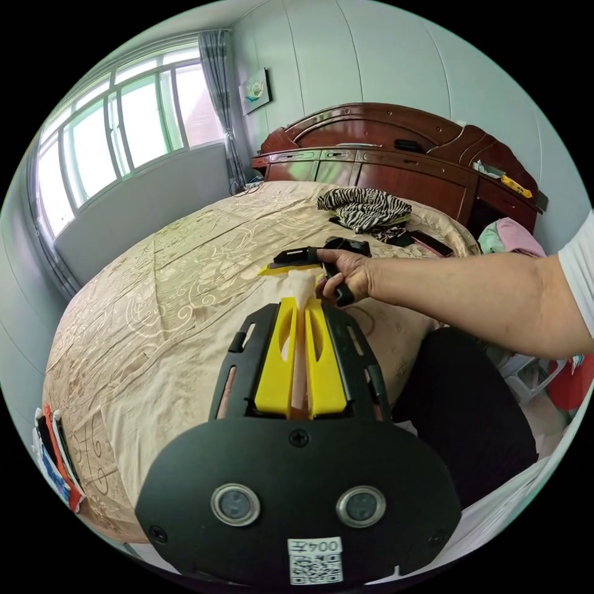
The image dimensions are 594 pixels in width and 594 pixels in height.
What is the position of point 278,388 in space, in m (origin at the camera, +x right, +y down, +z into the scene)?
(-0.010, 0.035, 0.067)

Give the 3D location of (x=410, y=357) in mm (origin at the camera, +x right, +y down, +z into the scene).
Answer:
(239, 119, 328)

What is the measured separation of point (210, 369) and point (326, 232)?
2.251 feet

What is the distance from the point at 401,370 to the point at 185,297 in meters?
0.655

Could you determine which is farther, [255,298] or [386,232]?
[386,232]

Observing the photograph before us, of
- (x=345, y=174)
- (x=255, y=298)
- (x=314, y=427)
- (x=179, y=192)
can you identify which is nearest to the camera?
(x=314, y=427)

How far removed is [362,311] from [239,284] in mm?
371

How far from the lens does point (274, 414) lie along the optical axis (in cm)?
6.0

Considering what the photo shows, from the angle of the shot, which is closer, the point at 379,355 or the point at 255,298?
the point at 379,355

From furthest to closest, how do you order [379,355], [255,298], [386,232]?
[386,232] > [255,298] > [379,355]

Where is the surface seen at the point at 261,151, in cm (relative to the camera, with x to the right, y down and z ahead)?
(-51.0, -193.1, 171.2)

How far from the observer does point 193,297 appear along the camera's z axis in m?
0.514

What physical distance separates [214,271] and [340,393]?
662 mm

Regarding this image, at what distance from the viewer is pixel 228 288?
52.1 centimetres

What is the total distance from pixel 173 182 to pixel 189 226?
1437mm

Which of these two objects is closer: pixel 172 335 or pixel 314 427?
pixel 314 427

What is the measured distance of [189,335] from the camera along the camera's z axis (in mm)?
393

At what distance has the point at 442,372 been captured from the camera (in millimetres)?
291

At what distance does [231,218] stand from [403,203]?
1.011 metres

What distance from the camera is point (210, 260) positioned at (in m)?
0.673

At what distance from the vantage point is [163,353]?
0.347m

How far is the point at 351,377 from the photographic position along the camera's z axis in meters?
0.072

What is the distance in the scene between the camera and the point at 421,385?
1.055 ft
